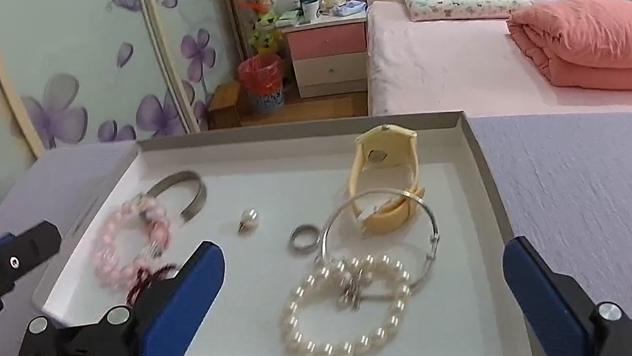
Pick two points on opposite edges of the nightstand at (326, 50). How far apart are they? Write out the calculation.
True size ~ 46.3 cm
Endpoints: (322, 15), (331, 94)
Size in the image = sqrt((331 - 322)**2 + (94 - 15)**2) = 80 px
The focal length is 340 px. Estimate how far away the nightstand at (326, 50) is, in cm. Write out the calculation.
Depth = focal length * true size / size in the image = 340 * 46.3 / 80 = 196.8 cm
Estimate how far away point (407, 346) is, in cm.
15.2
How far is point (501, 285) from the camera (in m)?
0.169
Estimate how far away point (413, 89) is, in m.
1.027
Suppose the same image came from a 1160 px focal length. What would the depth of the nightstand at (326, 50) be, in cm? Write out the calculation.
Depth = focal length * true size / size in the image = 1160 * 46.3 / 80 = 671.4 cm
